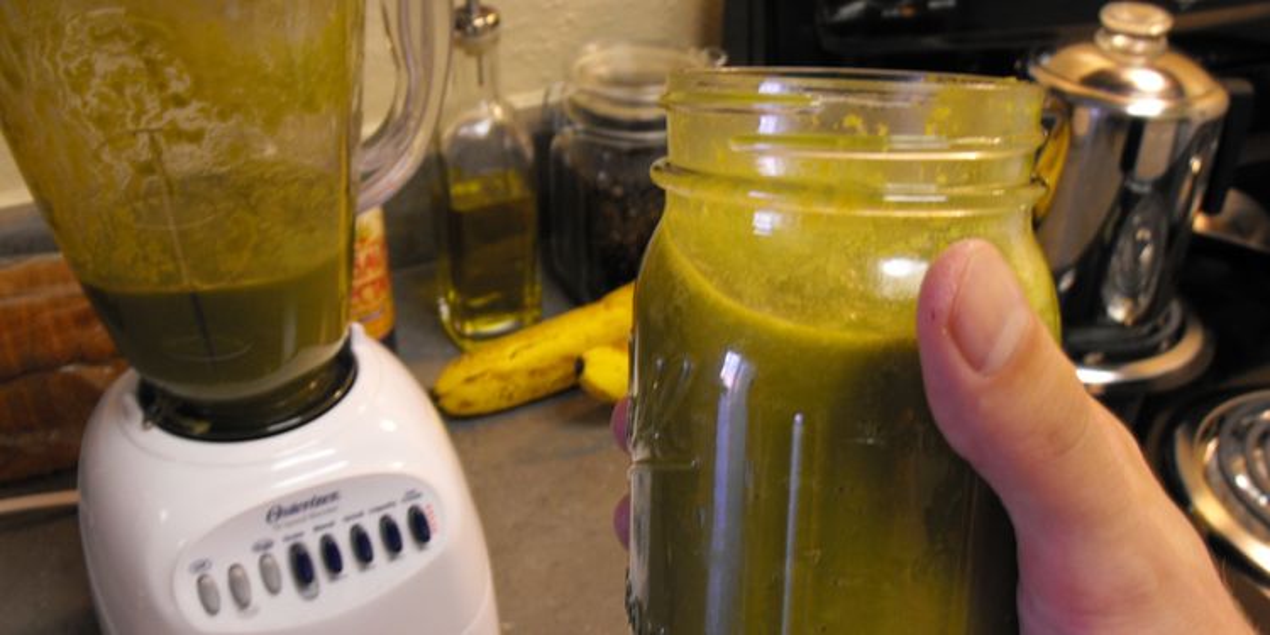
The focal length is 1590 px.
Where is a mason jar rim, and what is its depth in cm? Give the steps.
Pixel: (822, 87)
Edge pixels: (666, 90), (1038, 87)
Span in pixels = sqrt((1038 - 666)^2 + (90 - 87)^2) = 372 px
Real span ≈ 8.1 cm
Depth = focal length * real span / span in pixels = 1590 * 8.1 / 372 = 34.6 cm
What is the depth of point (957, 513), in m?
0.350
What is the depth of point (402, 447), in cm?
44.4
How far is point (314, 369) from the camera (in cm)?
46.1
